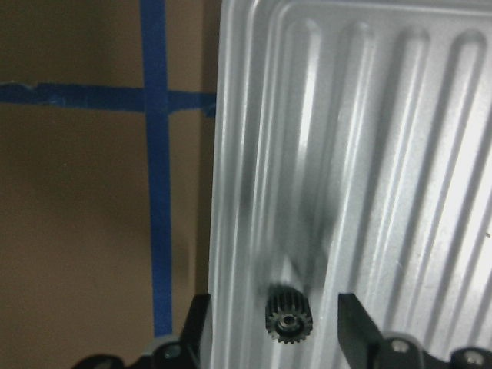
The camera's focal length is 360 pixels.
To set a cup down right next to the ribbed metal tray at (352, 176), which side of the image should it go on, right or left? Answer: right
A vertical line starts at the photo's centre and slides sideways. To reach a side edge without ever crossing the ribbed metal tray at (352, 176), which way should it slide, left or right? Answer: left
